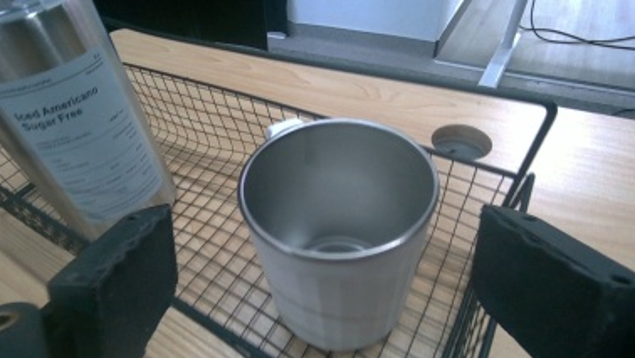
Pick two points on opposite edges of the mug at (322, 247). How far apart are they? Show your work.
Real size ≈ 11.7 cm
Edge pixels: (300, 336), (356, 119)
Size in the image = √((356 − 300)² + (336 − 119)²) = 224 px
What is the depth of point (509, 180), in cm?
28.5
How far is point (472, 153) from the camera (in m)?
0.320
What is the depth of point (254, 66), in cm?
45.4
